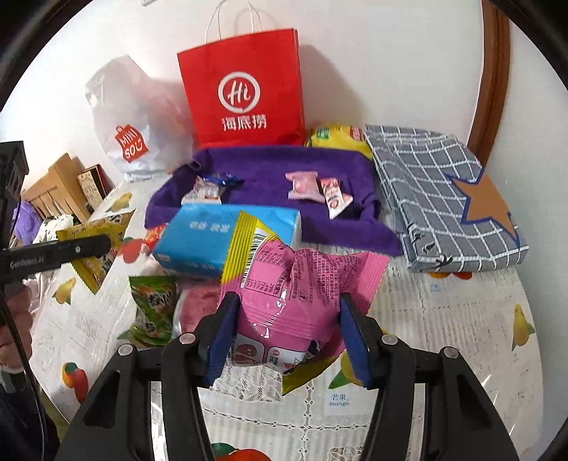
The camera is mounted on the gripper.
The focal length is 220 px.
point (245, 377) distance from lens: 16.9 centimeters
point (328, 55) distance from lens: 33.2 centimeters
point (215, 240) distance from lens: 21.0 centimeters
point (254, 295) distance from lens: 10.0 centimeters
